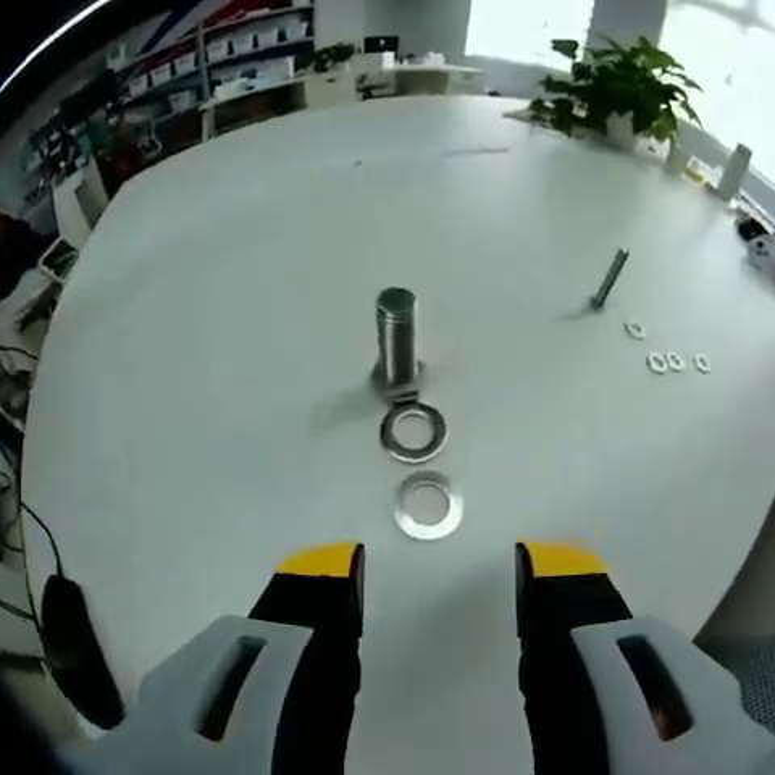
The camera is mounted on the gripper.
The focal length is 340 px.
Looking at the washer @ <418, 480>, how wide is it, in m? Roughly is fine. I'd put it at 0.03 metres.
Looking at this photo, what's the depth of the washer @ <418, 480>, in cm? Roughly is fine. The washer @ <418, 480> sits about 17 centimetres away.
